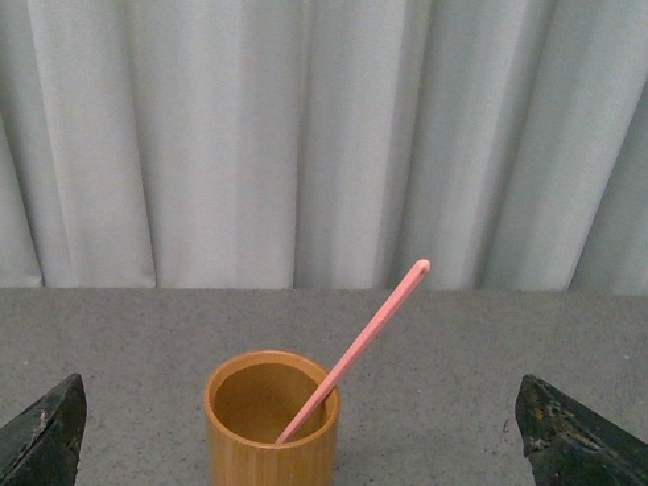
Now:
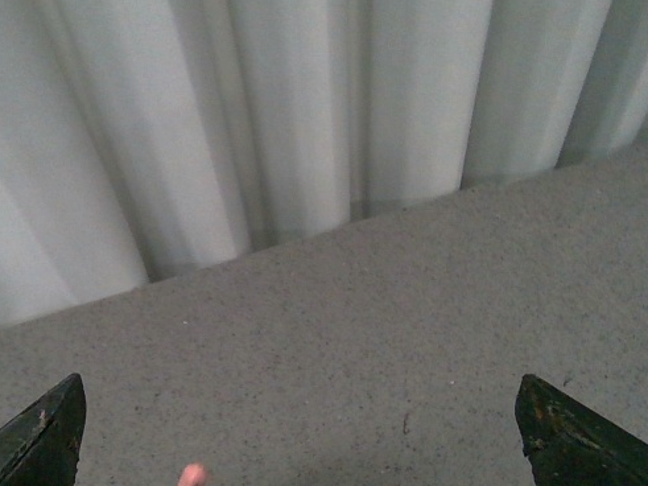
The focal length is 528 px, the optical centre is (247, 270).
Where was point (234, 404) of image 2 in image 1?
[357, 378]
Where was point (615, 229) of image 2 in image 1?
out of view
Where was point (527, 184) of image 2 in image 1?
[632, 298]
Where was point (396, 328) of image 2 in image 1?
[503, 363]
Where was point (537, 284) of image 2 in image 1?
[635, 364]
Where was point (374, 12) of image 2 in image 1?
[528, 128]
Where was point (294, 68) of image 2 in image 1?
[460, 149]
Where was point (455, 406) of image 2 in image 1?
hidden
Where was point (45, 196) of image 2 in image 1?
[255, 186]
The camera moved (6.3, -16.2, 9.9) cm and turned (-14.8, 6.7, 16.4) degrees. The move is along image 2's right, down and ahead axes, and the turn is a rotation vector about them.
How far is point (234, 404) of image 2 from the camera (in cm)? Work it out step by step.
Same point in image 1: (357, 378)
Lens distortion: small
With the camera's turn undone = (357, 378) rotated by (14.8, -6.7, -16.4) degrees = (299, 215)
Parallax in y = 215 - 404 = -189 px
Pixels from centre = 215 - 270 = -55 px
Depth = (focal length * move down - pixels from centre * move ahead) / parallax = (528 * (-16.2) - (-55) * 9.9) / (-189) = (-8553.6 - (-544.5)) / (-189) = -8009.1 / (-189) = 42.4 cm
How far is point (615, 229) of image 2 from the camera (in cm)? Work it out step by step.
Same point in image 1: out of view, so can't triangulate
Estimated depth ≈ 48.6 cm
